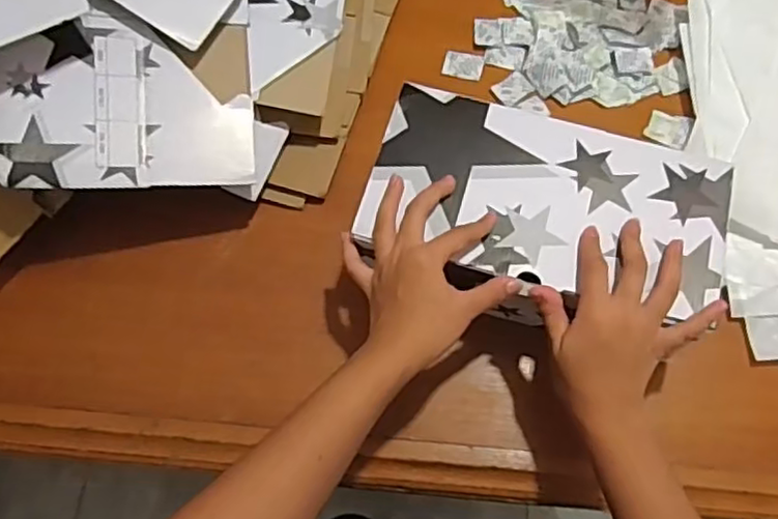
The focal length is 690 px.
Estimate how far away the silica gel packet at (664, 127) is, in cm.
67.6
